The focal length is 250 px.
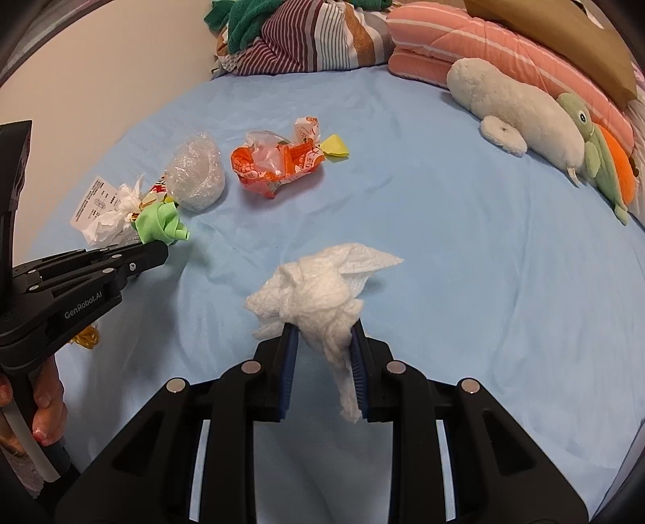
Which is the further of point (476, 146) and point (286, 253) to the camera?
point (476, 146)

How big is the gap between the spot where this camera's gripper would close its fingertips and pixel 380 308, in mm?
57

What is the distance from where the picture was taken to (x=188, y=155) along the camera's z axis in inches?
7.92

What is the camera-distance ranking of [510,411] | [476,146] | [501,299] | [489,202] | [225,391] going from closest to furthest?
[225,391]
[510,411]
[501,299]
[489,202]
[476,146]

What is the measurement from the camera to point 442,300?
6.56 inches

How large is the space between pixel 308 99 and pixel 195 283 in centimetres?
37.5

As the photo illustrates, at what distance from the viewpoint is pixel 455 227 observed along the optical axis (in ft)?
0.656

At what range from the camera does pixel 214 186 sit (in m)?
0.227

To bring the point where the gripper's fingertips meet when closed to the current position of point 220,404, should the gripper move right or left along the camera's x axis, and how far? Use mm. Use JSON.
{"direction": "left", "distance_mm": 30}

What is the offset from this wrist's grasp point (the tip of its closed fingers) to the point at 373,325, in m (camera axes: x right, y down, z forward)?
(0.034, 0.009, 0.034)

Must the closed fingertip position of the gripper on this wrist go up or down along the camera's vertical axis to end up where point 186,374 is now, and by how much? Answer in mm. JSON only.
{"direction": "down", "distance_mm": 51}

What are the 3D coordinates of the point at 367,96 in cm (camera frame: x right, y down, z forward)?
(8.2, -29.4, 37.3)

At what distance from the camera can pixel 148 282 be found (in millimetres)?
203

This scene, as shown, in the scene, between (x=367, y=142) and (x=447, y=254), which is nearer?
(x=447, y=254)

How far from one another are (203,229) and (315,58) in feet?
1.757

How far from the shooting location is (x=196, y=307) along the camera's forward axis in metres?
0.183

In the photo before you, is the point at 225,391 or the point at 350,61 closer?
the point at 225,391

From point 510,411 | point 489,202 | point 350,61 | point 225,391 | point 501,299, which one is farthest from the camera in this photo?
point 350,61

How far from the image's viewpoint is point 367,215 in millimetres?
217

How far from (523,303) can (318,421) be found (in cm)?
18.3

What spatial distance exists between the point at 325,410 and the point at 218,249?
0.162 m

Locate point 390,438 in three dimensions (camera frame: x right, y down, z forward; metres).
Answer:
(0.042, 0.111, 0.120)

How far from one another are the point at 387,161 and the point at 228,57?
68.8 centimetres

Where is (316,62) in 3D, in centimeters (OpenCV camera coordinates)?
(-1.5, -49.4, 47.9)

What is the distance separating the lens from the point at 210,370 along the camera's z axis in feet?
0.508

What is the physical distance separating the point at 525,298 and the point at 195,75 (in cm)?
101.8

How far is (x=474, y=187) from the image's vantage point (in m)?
0.226
